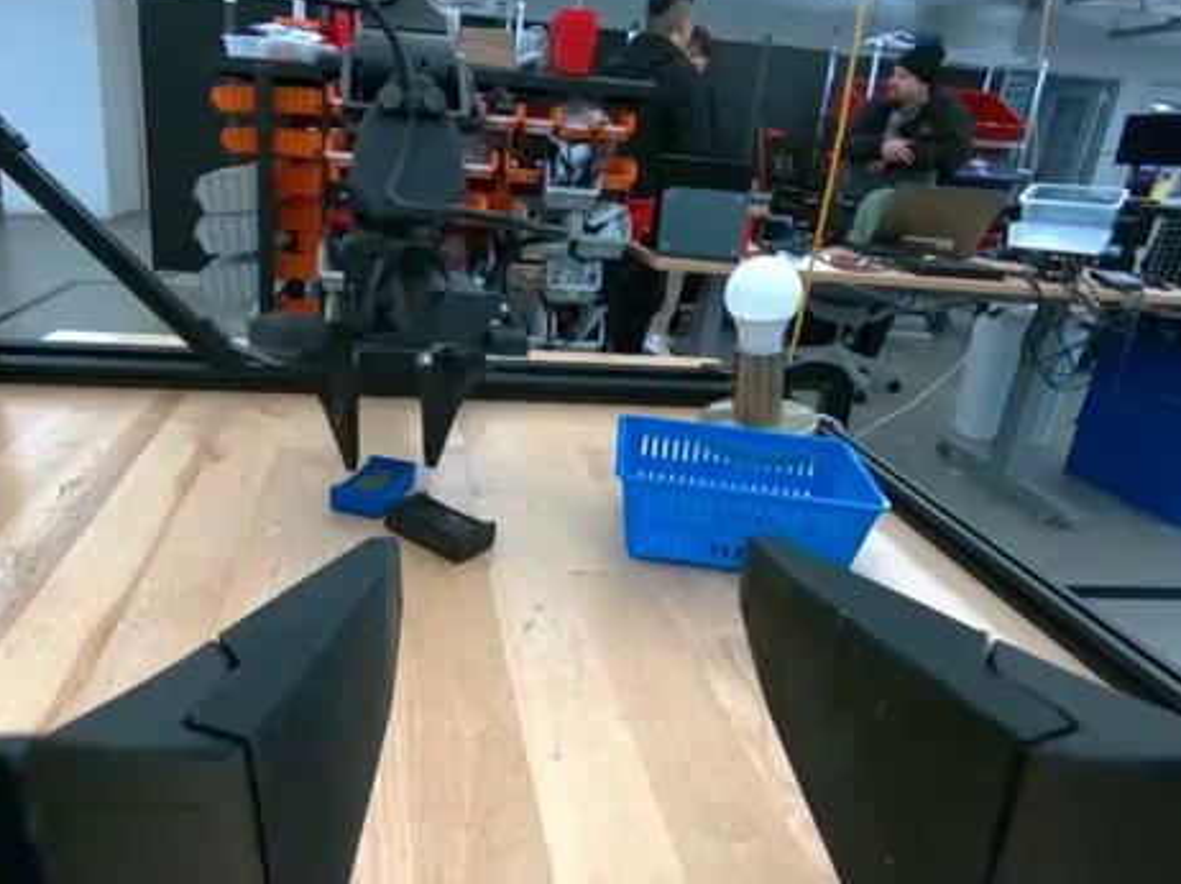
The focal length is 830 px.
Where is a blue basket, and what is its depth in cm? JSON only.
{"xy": [811, 504], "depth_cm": 46.2}
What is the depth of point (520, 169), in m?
2.281
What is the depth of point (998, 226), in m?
2.722
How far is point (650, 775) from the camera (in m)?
0.321
